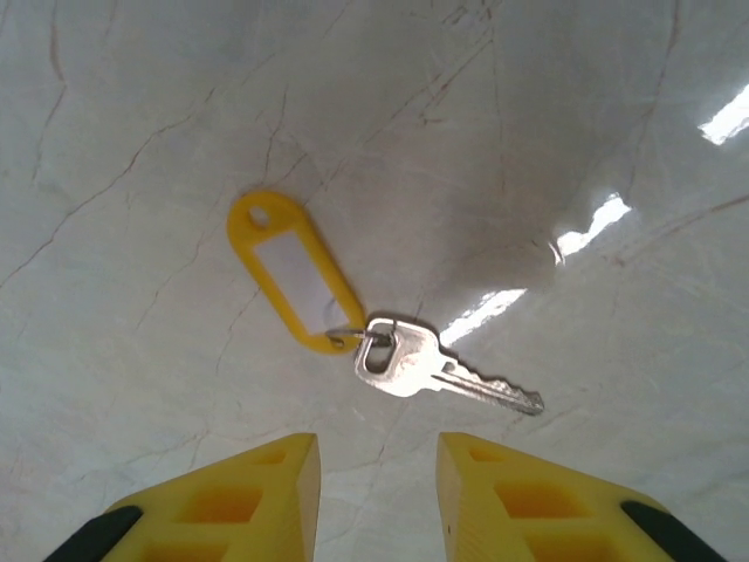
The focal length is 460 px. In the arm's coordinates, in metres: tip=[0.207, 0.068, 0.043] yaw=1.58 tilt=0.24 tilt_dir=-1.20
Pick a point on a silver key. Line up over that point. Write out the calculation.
Silver key: pixel (417, 365)
Spot straight below the gripper: (404, 345)
Error right in the image ≈ 0.003 m
Error up in the image ≈ -0.006 m
Image right, in the arm's axes = (cos(yaw), sin(yaw)) = (cos(1.58), sin(1.58)) = (-0.009, 1.000)
Image up, in the arm's axes = (-sin(yaw), cos(yaw)) = (-1.000, -0.009)
Move = error right × image right + error up × image up = 0.003 × (-0.009, 1.000) + (-0.006) × (-1.000, -0.009) = (0.006, 0.003) m
Goal = tip + move = (0.207, 0.068) + (0.006, 0.003) = (0.213, 0.071) m
Distance to move = √(0.006² + 0.003²) = 0.007 m
Lined up before moving (within 0.02 m)? 0.007 < 0.02, so yes
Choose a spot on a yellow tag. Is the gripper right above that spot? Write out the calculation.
Yellow tag: pixel (274, 239)
Spot straight below the gripper: (404, 345)
Error right in the image ≈ -0.033 m
Error up in the image ≈ 0.029 m
Image right, in the arm's axes = (cos(yaw), sin(yaw)) = (cos(1.58), sin(1.58)) = (-0.009, 1.000)
Image up, in the arm's axes = (-sin(yaw), cos(yaw)) = (-1.000, -0.009)
Move = error right × image right + error up × image up = -0.033 × (-0.009, 1.000) + 0.029 × (-1.000, -0.009) = (-0.029, -0.033) m
Goal = tip + move = (0.207, 0.068) + (-0.029, -0.033) = (0.178, 0.035) m
Distance to move = √((-0.029)² + (-0.033)²) = 0.044 m
Lined up (within 0.02 m)? 0.044 ≥ 0.02, so no
